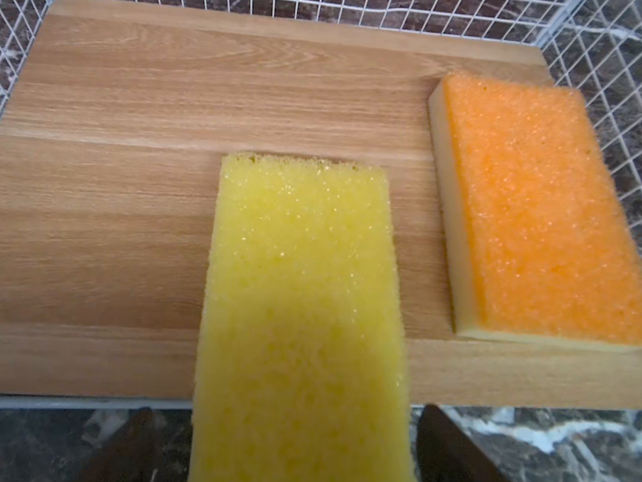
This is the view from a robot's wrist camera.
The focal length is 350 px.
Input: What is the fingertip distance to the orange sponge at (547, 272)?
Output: Around 11.5 centimetres
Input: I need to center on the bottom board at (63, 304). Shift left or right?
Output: Left
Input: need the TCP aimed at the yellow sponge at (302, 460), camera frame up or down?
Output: Down
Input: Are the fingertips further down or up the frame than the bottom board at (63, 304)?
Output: Down
